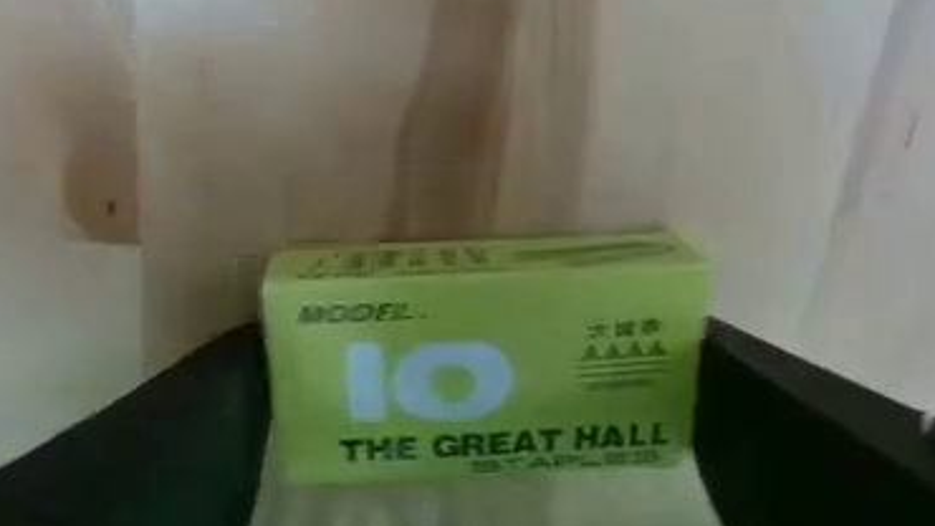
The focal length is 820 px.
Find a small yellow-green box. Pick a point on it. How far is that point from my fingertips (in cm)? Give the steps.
Where the fingertips would meet: at (497, 362), depth ≈ 10.9 cm
Small yellow-green box: at (478, 355), depth ≈ 9.4 cm
Ahead = object depth − fingertip depth = 9.4 − 10.9 = -1.5 cm
Right of the fingertips ≈ -0.4 cm
Down from the fingertips ≈ -0.3 cm
Straight-line distance = √(ahead² + right² + down²) = √((-1.5)² + (-0.4)² + (-0.3)²) = 1.6 cm
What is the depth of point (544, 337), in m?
0.094
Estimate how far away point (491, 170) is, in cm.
10.3
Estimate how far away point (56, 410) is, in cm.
11.0
